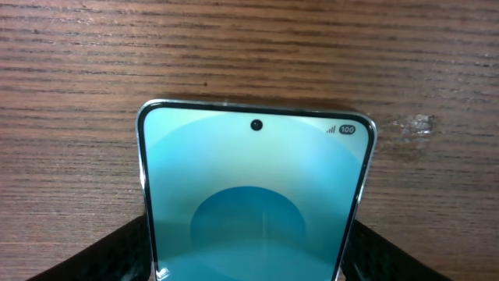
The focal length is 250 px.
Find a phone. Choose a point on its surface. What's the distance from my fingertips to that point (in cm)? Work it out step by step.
Where the fingertips would meet: at (247, 231), depth: about 9.5 cm
Phone: at (253, 170), depth: about 7.7 cm
Forward = object depth - fingertip depth = 7.7 - 9.5 = -1.8 cm
Right of the fingertips: about 0.2 cm
Down from the fingertips: about -2.5 cm
Distance = sqrt(forward^2 + right^2 + down^2) = sqrt((-1.8)^2 + 0.2^2 + (-2.5)^2) = 3.1 cm
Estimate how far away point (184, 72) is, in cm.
7.6
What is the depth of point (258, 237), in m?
0.085
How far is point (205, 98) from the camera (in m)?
0.078
